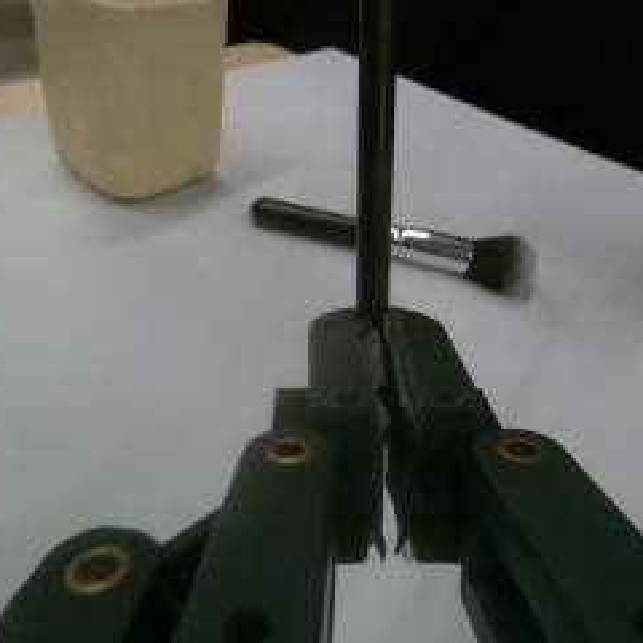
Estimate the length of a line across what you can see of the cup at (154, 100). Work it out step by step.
Real size ~ 9.5 cm
Endpoints: (46, 100), (221, 100)
Size in the image = 221 - 46 = 175 px
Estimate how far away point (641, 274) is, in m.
0.370
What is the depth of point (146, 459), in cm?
21.3
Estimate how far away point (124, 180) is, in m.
0.325
